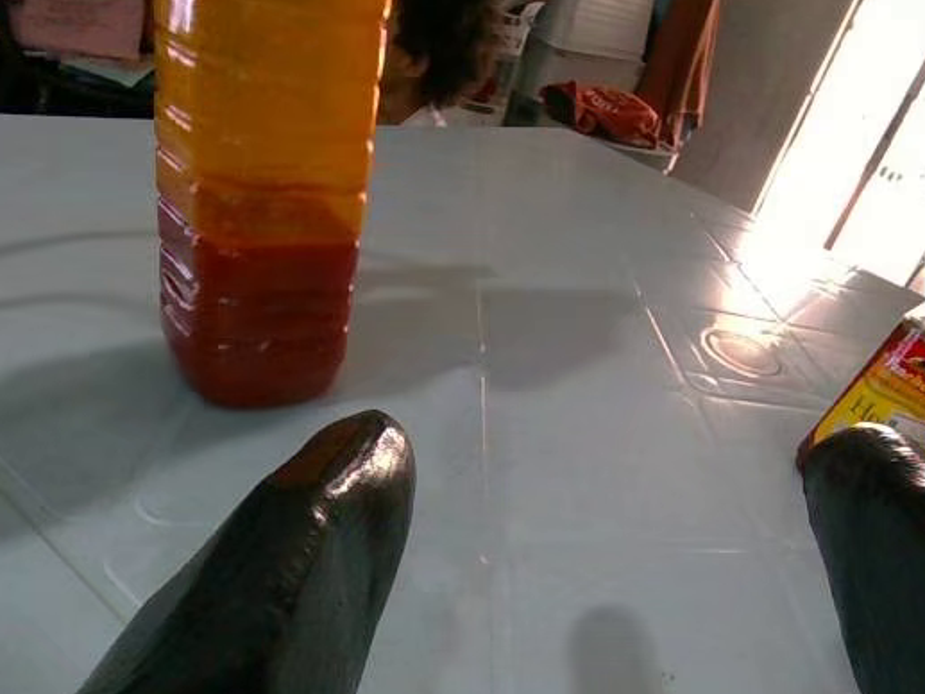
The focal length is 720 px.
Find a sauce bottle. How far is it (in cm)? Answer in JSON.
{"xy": [267, 72], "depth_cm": 18.7}
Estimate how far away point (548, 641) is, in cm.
21.0
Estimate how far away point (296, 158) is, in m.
0.204
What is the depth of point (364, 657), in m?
0.086
